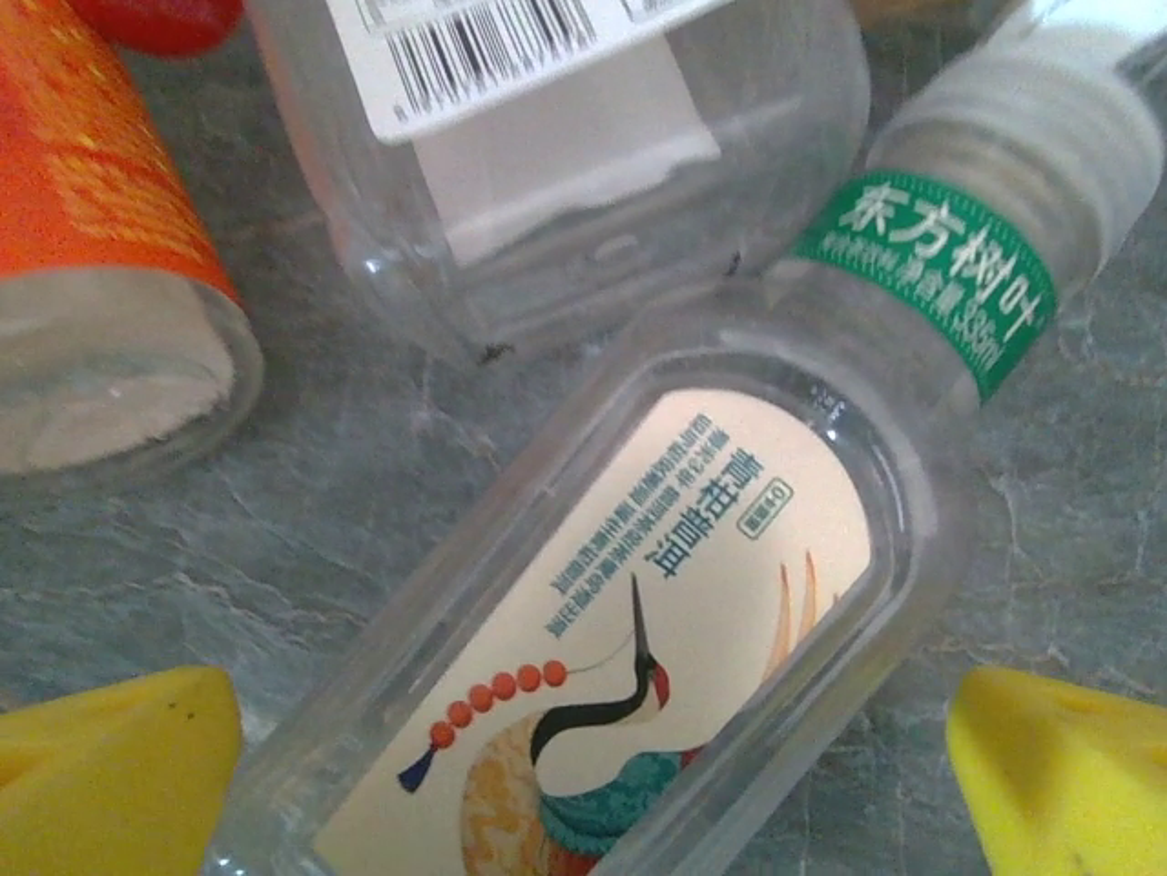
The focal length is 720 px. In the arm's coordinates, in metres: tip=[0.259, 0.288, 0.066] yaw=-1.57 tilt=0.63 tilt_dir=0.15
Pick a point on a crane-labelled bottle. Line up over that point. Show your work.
Crane-labelled bottle: at (602, 603)
Going straight down, the gripper lands at: (593, 700)
Gap right in the picture ≈ 0.003 m
Gap up in the picture ≈ 0.013 m
Picture right, in the arm's axes = (cos(yaw), sin(yaw)) = (cos(-1.57), sin(-1.57)) = (0.001, -1.000)
Picture up, in the arm's axes = (-sin(yaw), cos(yaw)) = (1.000, 0.001)
Move = gap right × picture right + gap up × picture up = 0.003 × (0.001, -1.000) + 0.013 × (1.000, 0.001) = (0.013, -0.003) m
Target = tip + move = (0.259, 0.288) + (0.013, -0.003) = (0.272, 0.285) m
Distance to move = √(0.013² + (-0.003)²) = 0.013 m
Lined up already (within 0.02 m)? 0.013 < 0.02, so yes
